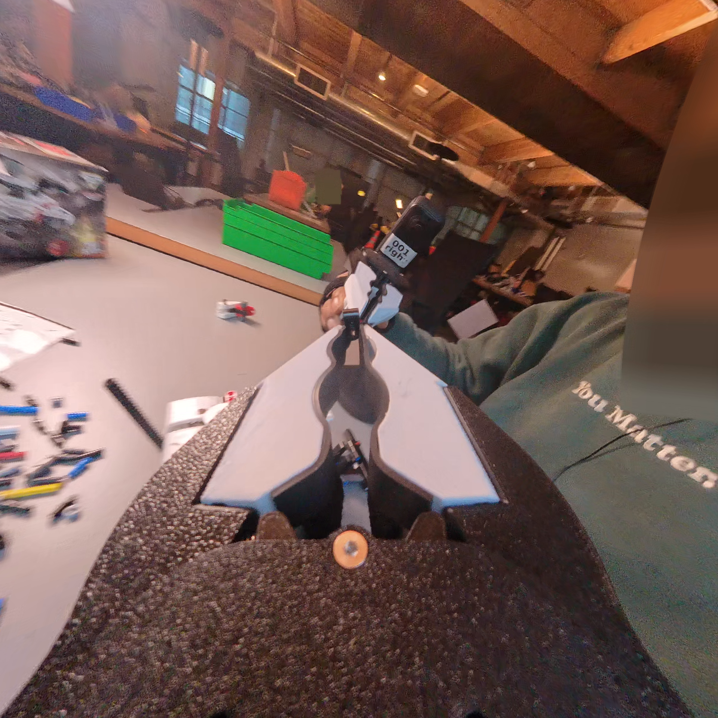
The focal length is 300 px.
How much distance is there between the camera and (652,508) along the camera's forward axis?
239 millimetres

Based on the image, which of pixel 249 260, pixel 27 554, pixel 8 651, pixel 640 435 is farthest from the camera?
pixel 249 260

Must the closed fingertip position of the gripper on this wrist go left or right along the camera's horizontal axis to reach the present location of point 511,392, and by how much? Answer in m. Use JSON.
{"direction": "right", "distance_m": 0.194}

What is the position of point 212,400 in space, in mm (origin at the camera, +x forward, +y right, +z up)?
(233, -114, -32)

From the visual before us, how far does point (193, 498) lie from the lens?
6.4cm

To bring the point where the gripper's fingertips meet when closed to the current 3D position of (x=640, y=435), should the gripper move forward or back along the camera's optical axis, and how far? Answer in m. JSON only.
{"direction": "forward", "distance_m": 0.118}

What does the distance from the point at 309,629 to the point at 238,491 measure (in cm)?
3.1

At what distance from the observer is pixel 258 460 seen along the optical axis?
72mm

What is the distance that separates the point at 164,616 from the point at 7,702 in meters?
0.20

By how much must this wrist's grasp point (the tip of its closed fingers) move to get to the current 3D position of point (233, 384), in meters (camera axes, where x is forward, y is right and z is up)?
(0.222, -0.156, -0.046)

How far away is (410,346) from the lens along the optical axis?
1.583 ft

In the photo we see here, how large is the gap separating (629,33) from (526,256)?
6.836 ft

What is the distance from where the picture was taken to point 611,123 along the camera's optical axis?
3.48 meters

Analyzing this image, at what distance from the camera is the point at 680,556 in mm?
216

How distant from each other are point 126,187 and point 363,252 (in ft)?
2.80

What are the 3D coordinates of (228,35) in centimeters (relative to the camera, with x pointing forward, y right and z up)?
(393.4, -170.2, 422.2)

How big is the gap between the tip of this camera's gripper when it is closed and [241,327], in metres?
0.40

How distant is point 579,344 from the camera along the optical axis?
14.33 inches

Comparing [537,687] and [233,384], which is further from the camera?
[233,384]

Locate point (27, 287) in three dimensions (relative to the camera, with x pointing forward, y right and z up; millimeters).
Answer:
(379, -417, 90)

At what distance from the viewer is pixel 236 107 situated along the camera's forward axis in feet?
14.37

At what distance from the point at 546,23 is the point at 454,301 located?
3817 mm

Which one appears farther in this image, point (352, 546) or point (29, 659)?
point (29, 659)

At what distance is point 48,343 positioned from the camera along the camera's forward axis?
31.6 cm

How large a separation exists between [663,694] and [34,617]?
0.26m

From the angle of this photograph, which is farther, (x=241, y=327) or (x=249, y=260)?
(x=249, y=260)

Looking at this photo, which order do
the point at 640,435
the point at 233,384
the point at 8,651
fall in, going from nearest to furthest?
the point at 8,651, the point at 640,435, the point at 233,384
